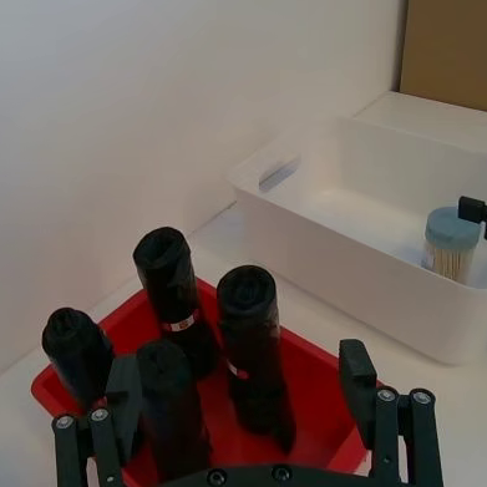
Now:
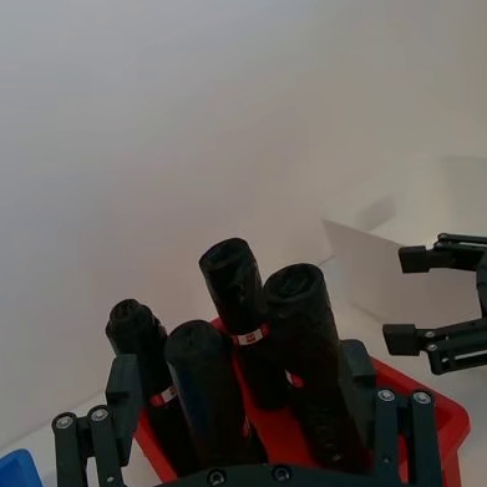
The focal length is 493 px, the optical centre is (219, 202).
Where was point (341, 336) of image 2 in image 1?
hidden
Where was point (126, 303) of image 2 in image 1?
[62, 314]
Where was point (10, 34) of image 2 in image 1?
out of view
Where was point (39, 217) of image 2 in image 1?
out of view
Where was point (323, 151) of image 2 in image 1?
[226, 105]
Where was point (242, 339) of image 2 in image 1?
[175, 326]
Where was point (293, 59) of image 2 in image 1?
[204, 8]
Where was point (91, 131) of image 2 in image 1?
out of view
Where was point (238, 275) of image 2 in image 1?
[179, 274]
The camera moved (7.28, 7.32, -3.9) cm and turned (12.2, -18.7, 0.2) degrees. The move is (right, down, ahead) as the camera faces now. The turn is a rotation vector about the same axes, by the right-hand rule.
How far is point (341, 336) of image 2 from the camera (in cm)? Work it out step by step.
Match in image 1: hidden, so can't triangulate
Depth: about 51.1 cm
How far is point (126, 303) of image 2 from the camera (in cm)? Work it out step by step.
Match in image 1: (62, 314)
Lens distortion: small
With the camera's turn undone = (62, 314) rotated by (-12.2, 18.7, -0.2) degrees = (224, 424)
Shift in y = 424 - 303 = 121 px
Pixels from centre = 424 - 202 = 222 px
Depth = (focal length * move down - pixels from centre * move ahead) / shift = (493 * 7.32 - 222 * (-3.9)) / 121 = (3608.76 - (-865.8)) / 121 = 4474.56 / 121 = 37.0 cm
